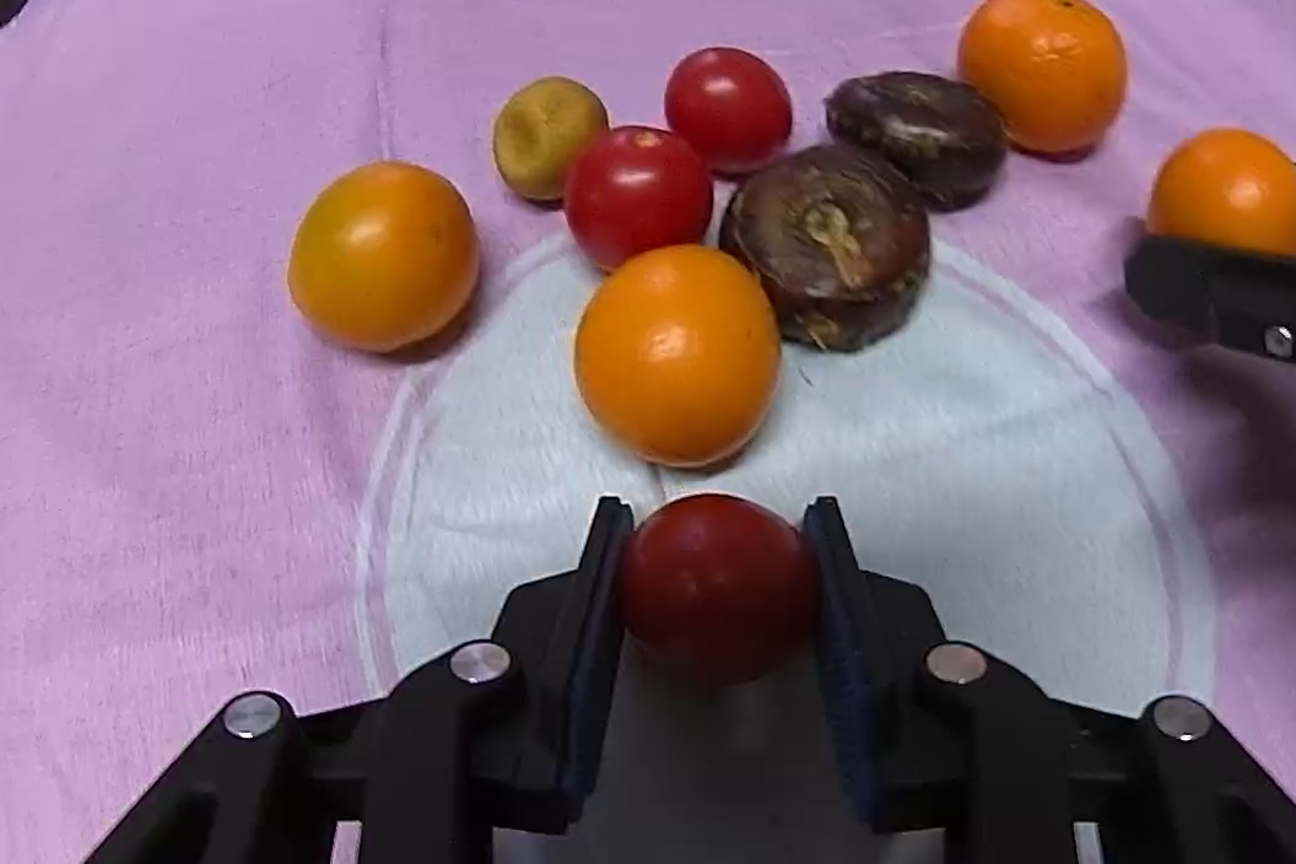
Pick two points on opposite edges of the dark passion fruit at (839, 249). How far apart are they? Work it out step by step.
Actual span ≈ 4.0 cm
Edges: (777, 161), (895, 327)
Span in pixels = √((895 − 777)² + (327 − 161)²) = 204 px
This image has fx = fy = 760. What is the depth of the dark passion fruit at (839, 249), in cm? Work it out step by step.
Depth = focal length × actual span / span in pixels = 760 × 4.0 / 204 = 14.9 cm
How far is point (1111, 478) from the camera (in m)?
0.132
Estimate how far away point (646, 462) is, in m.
0.136
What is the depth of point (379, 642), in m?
0.116
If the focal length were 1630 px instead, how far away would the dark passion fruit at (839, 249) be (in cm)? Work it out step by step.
Depth = focal length × actual span / span in pixels = 1630 × 4.0 / 204 = 32.0 cm
